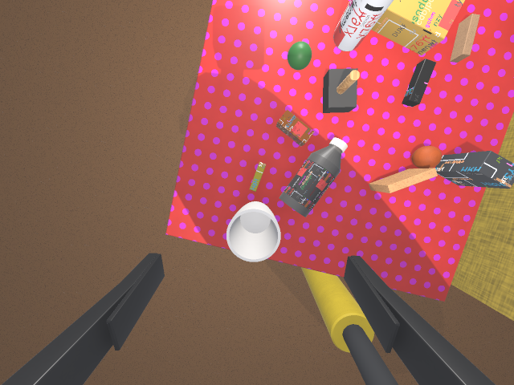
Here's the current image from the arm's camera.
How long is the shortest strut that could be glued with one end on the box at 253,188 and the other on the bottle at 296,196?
1.8 inches
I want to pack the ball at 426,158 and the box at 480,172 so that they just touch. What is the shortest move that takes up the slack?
0.7 inches
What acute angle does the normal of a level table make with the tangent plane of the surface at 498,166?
90°
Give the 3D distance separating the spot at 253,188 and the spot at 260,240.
3.9 inches
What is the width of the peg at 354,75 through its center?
0.6 inches
